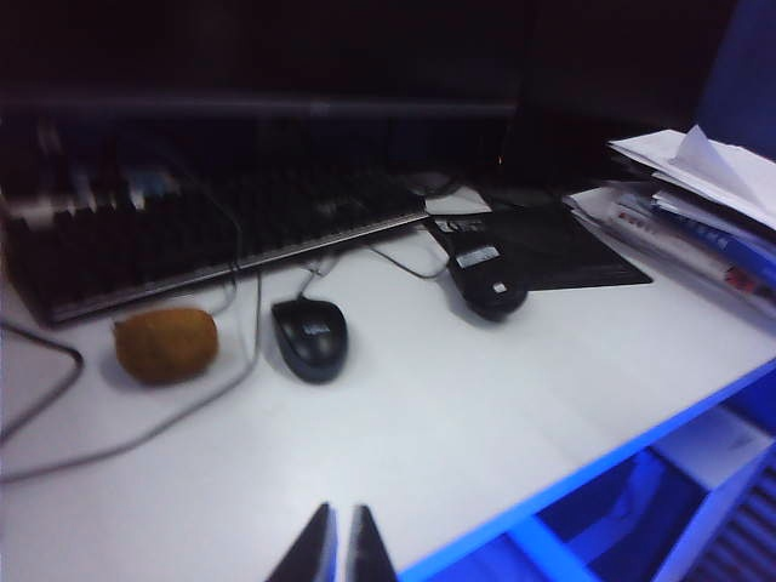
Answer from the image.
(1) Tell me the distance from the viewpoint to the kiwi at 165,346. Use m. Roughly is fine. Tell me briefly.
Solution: Close to 0.40m.
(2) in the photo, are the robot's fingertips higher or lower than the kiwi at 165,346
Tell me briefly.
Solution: In the photo, the robot's fingertips appear lower than the kiwi at 165,346.
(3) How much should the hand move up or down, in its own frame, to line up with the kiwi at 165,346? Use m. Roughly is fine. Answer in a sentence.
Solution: You'd move 0.15m down.
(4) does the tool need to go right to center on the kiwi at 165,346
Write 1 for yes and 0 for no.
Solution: 0
